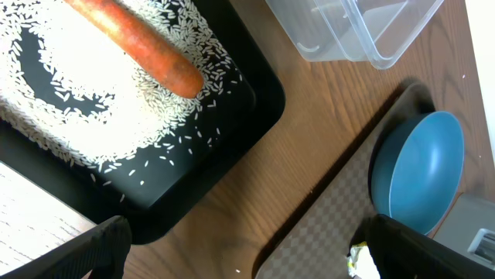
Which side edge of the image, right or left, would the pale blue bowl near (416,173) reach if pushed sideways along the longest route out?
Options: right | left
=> left
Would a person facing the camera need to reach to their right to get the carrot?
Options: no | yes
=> yes
